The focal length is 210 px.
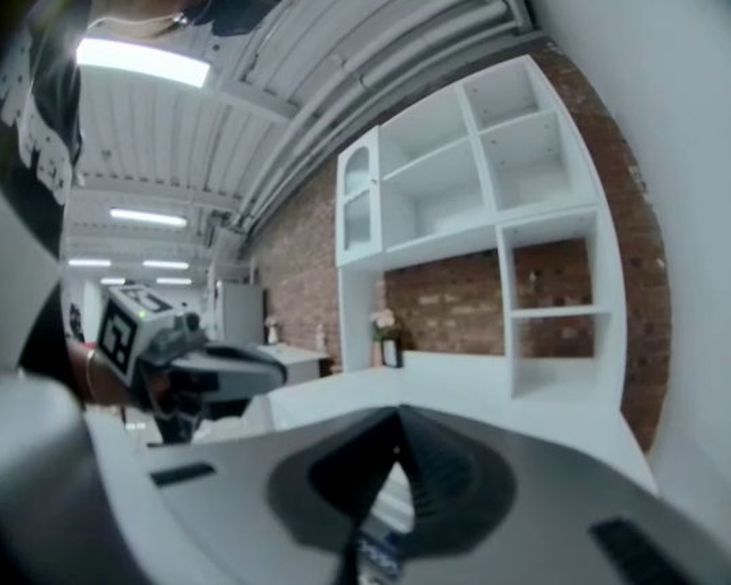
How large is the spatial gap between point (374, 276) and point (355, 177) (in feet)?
1.72

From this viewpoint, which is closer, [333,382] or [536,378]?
[536,378]

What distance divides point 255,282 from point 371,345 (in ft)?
9.17

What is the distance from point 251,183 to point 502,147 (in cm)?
312.4

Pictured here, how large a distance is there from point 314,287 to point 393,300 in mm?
894

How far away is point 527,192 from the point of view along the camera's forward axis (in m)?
0.58

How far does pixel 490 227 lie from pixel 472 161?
340 mm

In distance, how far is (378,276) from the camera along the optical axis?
117.4cm

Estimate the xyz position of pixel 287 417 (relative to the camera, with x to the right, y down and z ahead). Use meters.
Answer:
(-0.267, 0.400, 0.588)

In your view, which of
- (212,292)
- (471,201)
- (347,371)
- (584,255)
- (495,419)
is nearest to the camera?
(495,419)

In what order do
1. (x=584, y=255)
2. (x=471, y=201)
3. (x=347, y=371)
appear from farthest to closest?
(x=347, y=371), (x=471, y=201), (x=584, y=255)

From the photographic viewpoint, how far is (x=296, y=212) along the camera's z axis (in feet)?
7.17

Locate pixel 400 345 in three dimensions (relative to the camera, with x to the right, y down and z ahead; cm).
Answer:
(17.0, 26.6, 98.0)

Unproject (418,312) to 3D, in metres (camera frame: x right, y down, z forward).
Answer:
(0.267, 0.104, 1.008)

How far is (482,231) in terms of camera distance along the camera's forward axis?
542 millimetres

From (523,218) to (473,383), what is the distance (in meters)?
0.56

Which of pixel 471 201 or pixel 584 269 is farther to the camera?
pixel 471 201

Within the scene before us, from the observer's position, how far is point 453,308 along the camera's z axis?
0.87 meters

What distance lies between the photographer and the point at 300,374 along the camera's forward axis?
1.38m

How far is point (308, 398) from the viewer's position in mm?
660

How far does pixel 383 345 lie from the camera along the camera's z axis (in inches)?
40.09

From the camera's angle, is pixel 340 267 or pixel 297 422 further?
pixel 340 267

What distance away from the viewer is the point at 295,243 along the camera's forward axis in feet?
6.98
